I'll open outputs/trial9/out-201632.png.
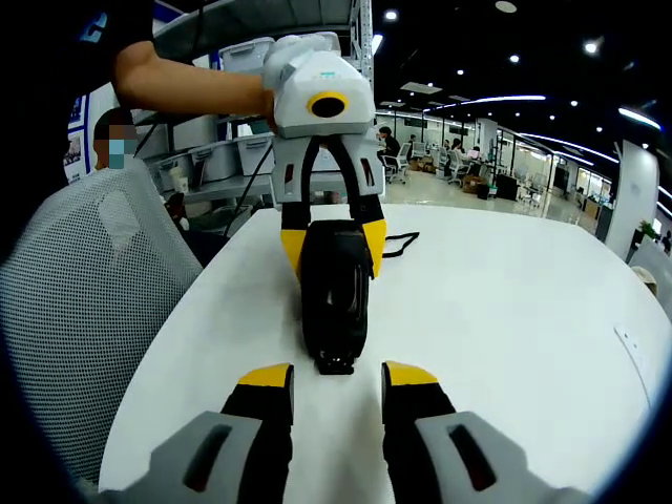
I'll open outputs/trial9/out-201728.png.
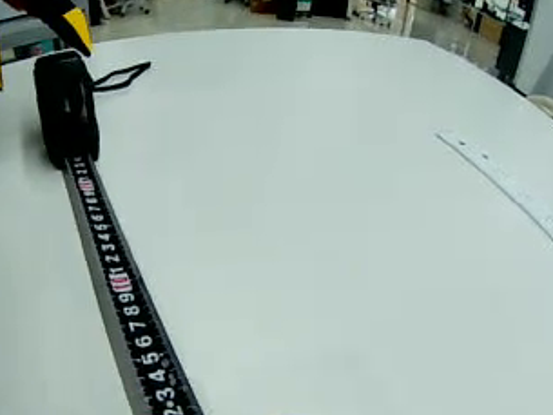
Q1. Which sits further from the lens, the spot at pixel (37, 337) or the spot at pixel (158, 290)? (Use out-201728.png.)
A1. spot at pixel (158, 290)

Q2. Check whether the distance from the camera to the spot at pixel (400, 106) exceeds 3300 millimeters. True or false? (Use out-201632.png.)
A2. true

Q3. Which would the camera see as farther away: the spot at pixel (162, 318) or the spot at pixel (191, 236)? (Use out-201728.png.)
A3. spot at pixel (191, 236)

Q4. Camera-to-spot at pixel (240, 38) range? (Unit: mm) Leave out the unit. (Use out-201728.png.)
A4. 636

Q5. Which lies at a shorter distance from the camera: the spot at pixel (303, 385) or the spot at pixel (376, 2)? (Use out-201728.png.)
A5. spot at pixel (303, 385)

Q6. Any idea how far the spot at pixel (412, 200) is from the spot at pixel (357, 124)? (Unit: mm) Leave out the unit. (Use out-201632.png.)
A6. 3393

